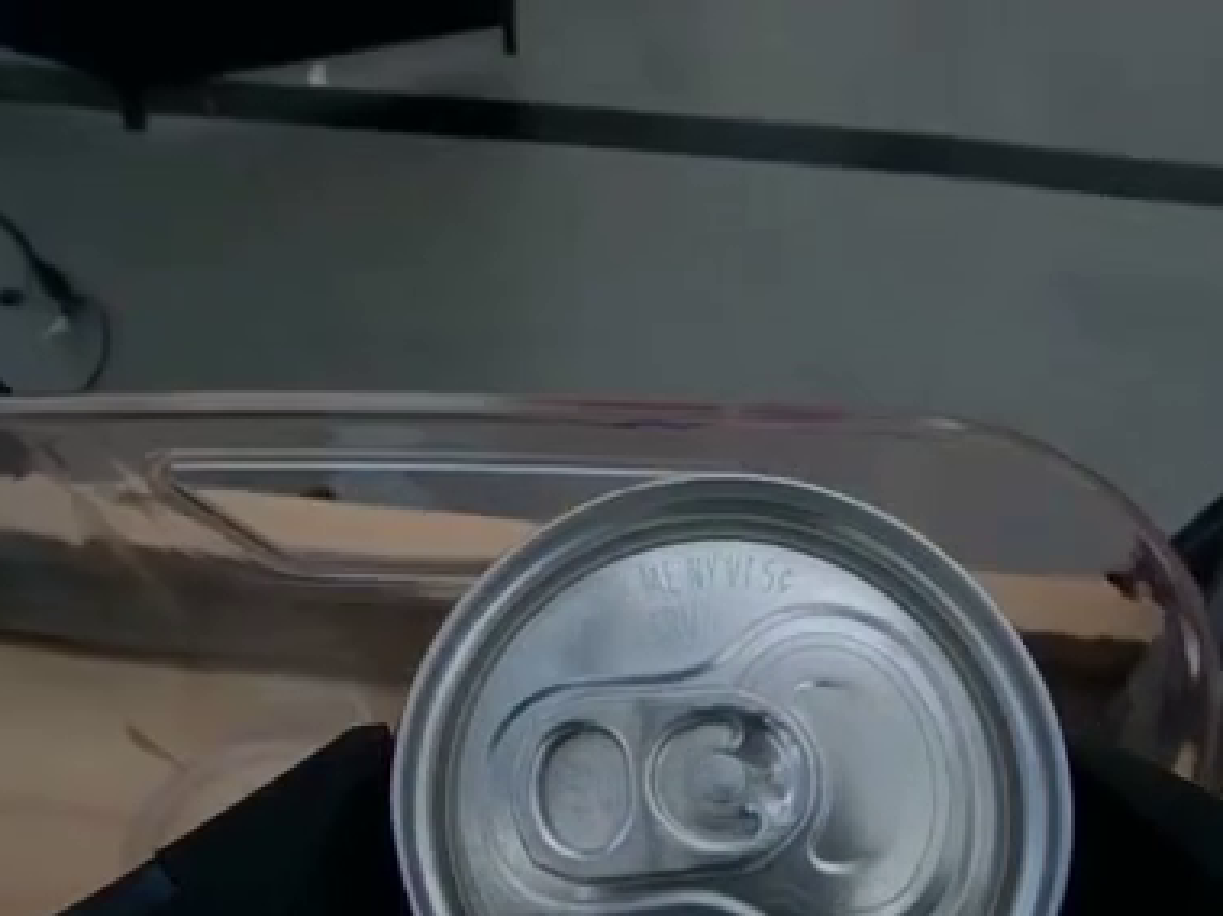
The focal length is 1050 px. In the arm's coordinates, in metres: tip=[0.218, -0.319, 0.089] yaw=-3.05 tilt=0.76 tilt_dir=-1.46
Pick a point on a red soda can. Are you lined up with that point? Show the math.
Red soda can: pixel (730, 791)
Spot straight below the gripper: (695, 765)
Offset right in the picture ≈ 0.001 m
Offset up in the picture ≈ -0.006 m
Picture right, in the arm's axes = (cos(yaw), sin(yaw)) = (cos(-3.05), sin(-3.05)) = (-0.996, -0.091)
Picture up, in the arm's axes = (-sin(yaw), cos(yaw)) = (0.091, -0.996)
Move = offset right × picture right + offset up × picture up = 0.001 × (-0.996, -0.091) + (-0.006) × (0.091, -0.996) = (-0.002, 0.006) m
New position = tip + move = (0.218, -0.319) + (-0.002, 0.006) = (0.216, -0.313) m
Distance to move = √((-0.002)² + 0.006²) = 0.006 m
Lined up (within 0.02 m)? 0.006 < 0.02, so yes
